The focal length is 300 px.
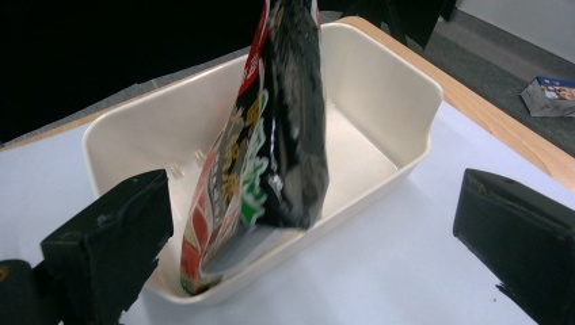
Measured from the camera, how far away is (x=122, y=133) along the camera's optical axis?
0.742 feet

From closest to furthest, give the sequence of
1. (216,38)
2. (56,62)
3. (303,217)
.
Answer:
(303,217)
(56,62)
(216,38)

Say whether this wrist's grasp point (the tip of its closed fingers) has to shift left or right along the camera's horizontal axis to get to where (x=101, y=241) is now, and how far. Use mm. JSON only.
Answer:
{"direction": "left", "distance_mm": 46}

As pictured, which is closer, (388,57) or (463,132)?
(388,57)

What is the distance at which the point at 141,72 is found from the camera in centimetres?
118.0

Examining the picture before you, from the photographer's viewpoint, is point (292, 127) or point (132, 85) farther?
point (132, 85)

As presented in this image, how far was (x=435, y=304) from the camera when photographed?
21.2cm

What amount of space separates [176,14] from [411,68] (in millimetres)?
1112

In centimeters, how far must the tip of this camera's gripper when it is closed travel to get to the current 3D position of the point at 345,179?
17.0

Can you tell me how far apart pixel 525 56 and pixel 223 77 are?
161.1 centimetres

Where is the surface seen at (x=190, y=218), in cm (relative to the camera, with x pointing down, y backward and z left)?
(3.6, -18.9, 6.2)

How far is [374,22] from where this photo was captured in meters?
1.312

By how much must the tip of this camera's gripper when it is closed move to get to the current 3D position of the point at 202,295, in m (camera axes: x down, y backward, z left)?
(0.074, -0.064, 0.059)

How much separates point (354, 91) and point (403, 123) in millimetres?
63

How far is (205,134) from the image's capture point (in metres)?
0.276

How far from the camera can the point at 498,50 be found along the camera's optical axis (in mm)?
1394

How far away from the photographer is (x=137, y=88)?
122.7 cm

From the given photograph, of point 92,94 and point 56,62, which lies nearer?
point 56,62

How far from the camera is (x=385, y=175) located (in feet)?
0.907

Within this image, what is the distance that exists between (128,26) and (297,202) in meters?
1.206

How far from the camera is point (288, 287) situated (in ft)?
0.732

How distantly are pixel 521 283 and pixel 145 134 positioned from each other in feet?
0.812

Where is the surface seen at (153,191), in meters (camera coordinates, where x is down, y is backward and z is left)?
(0.008, -0.078, 0.035)

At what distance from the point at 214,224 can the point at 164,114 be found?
128 millimetres

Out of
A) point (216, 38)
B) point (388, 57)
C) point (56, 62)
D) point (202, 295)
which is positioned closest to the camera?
point (202, 295)

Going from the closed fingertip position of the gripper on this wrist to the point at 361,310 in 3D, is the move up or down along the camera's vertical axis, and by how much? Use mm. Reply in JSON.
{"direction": "down", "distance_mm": 101}

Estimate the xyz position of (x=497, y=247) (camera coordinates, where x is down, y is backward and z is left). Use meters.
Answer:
(0.022, -0.074, -0.053)
